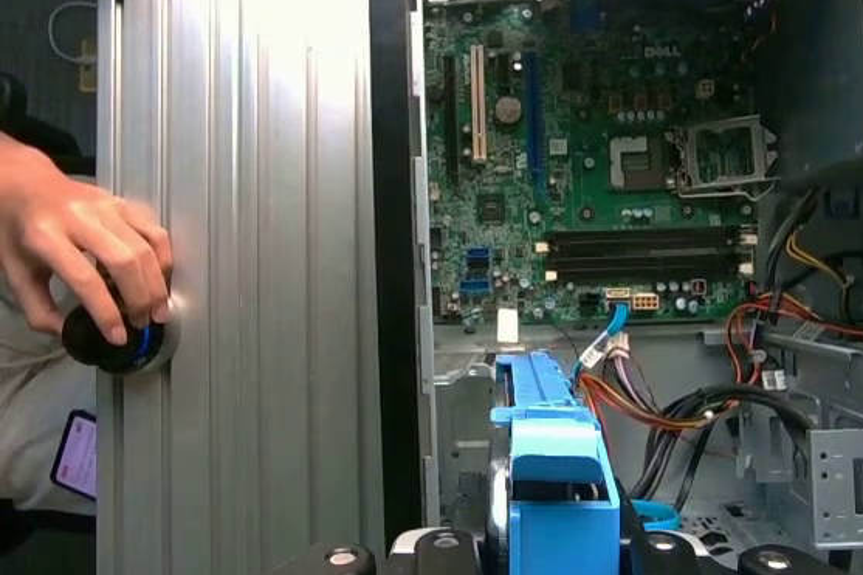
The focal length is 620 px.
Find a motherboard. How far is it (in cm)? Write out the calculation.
Pixel: (600, 155)
Edges: (596, 11), (605, 316)
Size in pixels = sqrt((605 - 596)^2 + (316 - 11)^2) = 305 px
Real size ≈ 22.9 cm
Distance from the camera = focal length * real size / size in pixels = 620 * 22.9 / 305 = 46.6 cm
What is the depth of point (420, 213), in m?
0.313
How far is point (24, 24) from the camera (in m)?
1.349
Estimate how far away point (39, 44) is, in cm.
134.5
